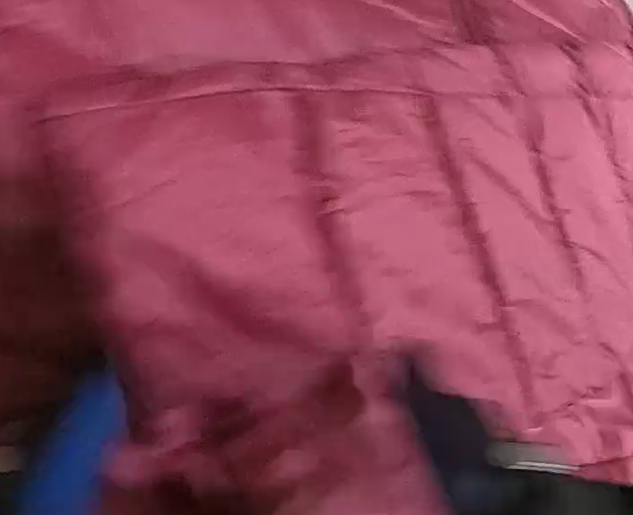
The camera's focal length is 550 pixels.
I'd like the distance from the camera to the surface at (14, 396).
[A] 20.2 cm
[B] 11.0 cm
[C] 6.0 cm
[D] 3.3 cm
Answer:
B
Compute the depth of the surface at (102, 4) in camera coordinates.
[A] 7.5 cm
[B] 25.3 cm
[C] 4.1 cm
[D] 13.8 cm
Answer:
D
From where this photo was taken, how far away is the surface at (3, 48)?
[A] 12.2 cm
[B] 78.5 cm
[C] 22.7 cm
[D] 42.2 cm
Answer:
A
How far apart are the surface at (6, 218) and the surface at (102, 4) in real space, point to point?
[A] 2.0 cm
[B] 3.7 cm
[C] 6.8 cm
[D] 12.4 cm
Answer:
C
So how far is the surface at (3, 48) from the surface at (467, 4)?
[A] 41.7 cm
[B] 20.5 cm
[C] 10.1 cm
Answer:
B
